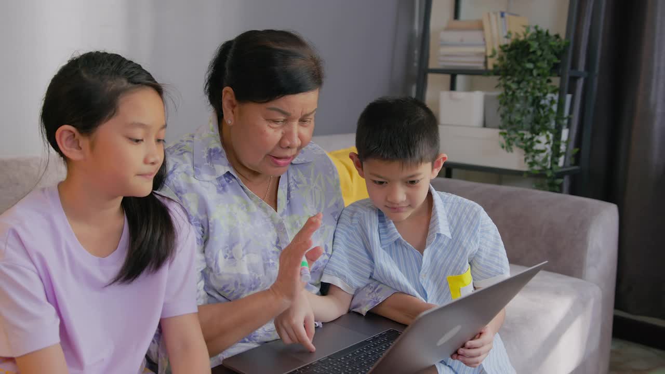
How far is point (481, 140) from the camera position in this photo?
309 cm

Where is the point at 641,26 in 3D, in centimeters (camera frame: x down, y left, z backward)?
(-69, -133, -274)

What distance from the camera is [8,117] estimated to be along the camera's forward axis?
1886 mm

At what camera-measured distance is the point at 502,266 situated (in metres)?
1.34

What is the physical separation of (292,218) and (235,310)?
11.8 inches

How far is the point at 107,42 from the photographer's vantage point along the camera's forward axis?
6.93 feet

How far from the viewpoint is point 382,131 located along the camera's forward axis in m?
1.32

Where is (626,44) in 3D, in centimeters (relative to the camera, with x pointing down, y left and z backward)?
(-64, -132, -285)

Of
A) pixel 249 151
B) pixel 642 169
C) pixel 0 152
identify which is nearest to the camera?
pixel 249 151

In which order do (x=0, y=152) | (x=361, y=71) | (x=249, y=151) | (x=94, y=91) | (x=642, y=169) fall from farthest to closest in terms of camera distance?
1. (x=361, y=71)
2. (x=642, y=169)
3. (x=0, y=152)
4. (x=249, y=151)
5. (x=94, y=91)

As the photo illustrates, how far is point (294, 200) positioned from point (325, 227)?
0.09 m

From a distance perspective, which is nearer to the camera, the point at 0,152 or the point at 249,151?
the point at 249,151

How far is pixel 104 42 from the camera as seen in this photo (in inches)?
82.7

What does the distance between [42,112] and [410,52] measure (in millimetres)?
2913

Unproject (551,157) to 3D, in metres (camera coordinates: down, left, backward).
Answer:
(-0.13, -0.98, -2.85)

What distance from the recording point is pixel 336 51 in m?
3.16

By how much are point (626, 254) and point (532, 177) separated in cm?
57

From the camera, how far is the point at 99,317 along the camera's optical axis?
1000 mm

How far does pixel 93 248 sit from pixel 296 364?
41 centimetres

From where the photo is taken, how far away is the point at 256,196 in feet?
4.25

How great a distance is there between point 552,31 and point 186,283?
8.80ft

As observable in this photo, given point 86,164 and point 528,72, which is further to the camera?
point 528,72

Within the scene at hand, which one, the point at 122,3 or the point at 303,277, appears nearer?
the point at 303,277
